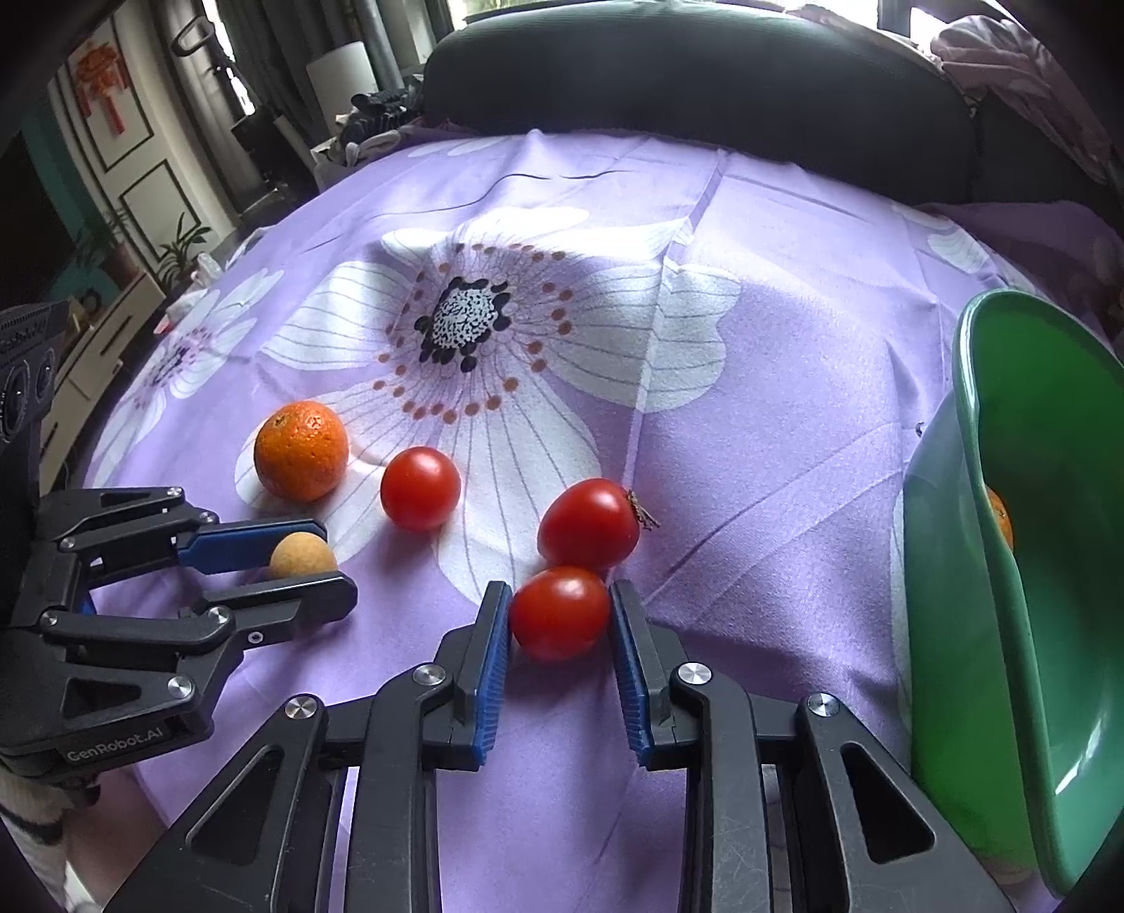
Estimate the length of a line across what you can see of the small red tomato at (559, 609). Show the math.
True size ≈ 2.5 cm
Edge pixels: (557, 566), (563, 660)
Size in the image = √((563 - 557)² + (660 - 566)²) = 94 px
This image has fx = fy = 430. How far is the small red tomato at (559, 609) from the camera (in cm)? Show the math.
Depth = focal length · true size / size in the image = 430 · 2.5 / 94 = 11.4 cm
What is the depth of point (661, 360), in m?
0.149
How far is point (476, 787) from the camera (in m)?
0.097
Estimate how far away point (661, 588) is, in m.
0.120
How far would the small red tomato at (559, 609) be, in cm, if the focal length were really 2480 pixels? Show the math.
Depth = focal length · true size / size in the image = 2480 · 2.5 / 94 = 66.0 cm
